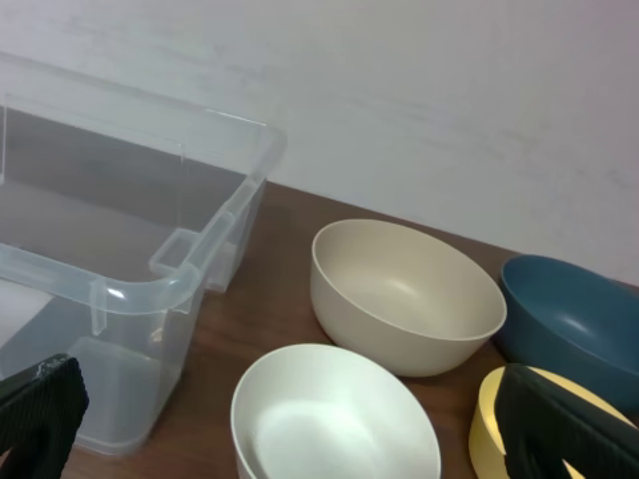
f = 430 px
**Question:** Would the yellow cup be left of centre in a horizontally flipped copy of this image?
**Answer:** yes

**Question:** To grab the yellow cup, should the gripper head right or left in the camera's view?
**Answer:** right

